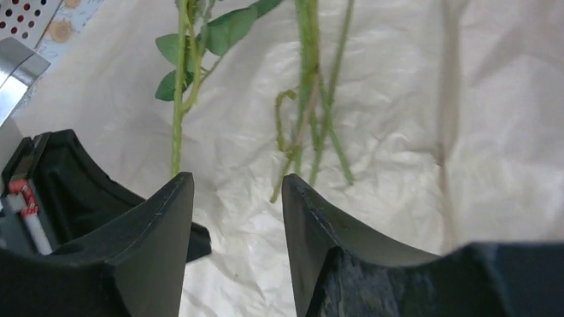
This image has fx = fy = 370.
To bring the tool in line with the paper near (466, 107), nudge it right.
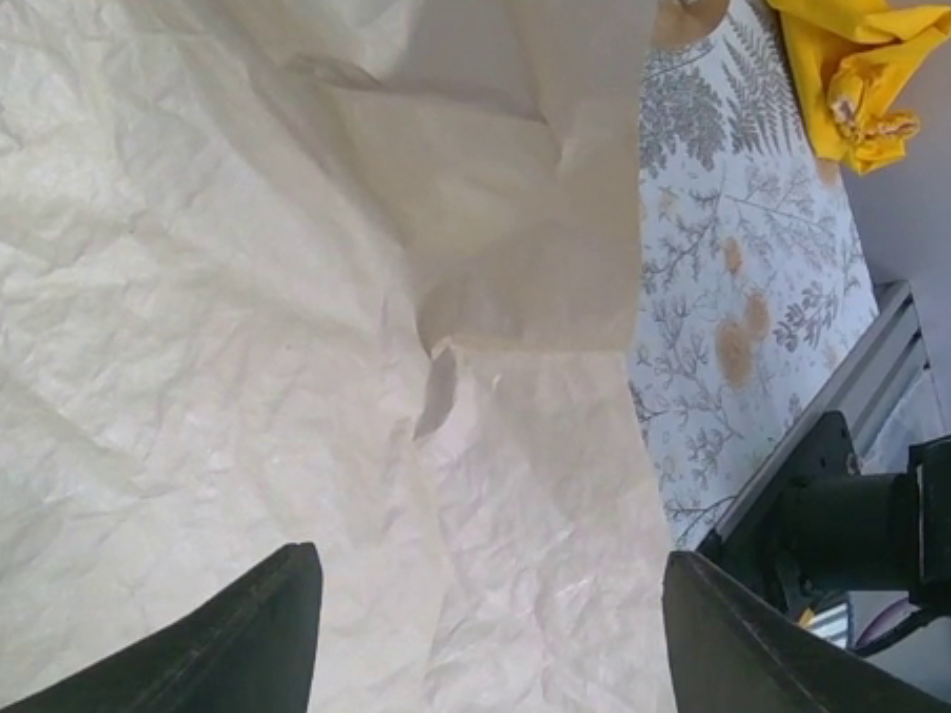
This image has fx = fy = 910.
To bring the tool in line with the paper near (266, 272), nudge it left.
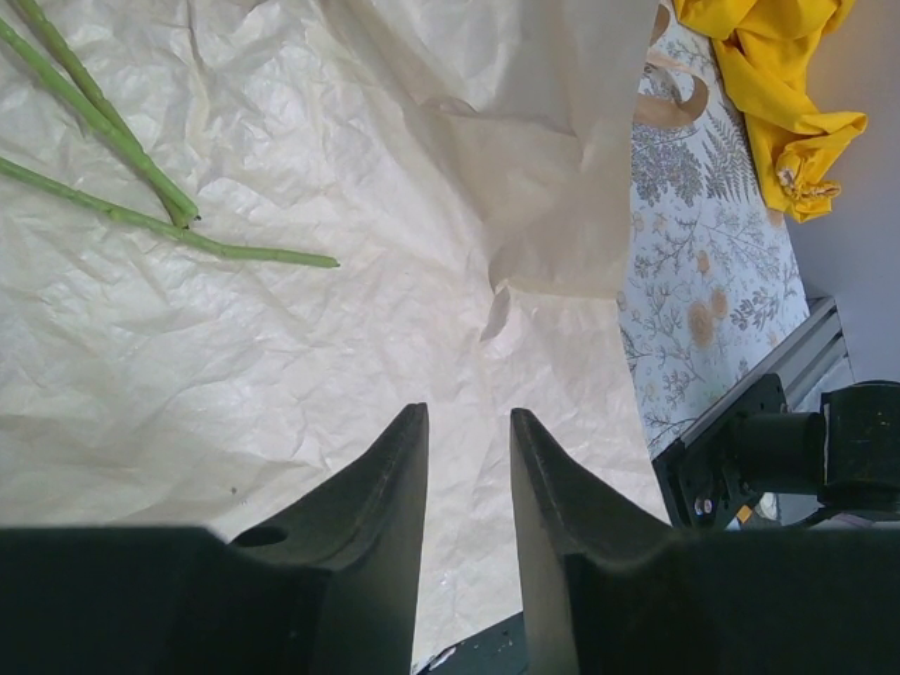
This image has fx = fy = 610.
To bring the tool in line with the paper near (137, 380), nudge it left.
